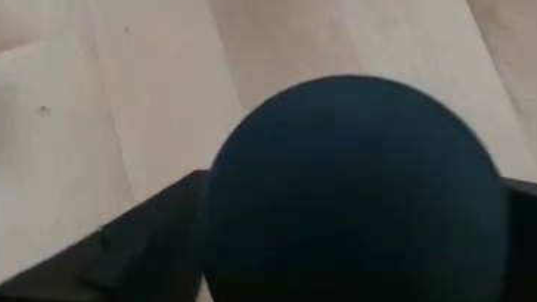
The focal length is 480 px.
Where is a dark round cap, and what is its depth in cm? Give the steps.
Location: (354, 214)
Edge pixels: (199, 226), (506, 226)
Size in pixels = 506 - 199 = 307 px
Physical size ≈ 4.6 cm
Distance from the camera = focal length * physical size / size in pixels = 480 * 4.6 / 307 = 7.2 cm
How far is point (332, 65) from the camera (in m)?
0.178
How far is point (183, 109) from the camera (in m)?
0.178
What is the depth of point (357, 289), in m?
0.069
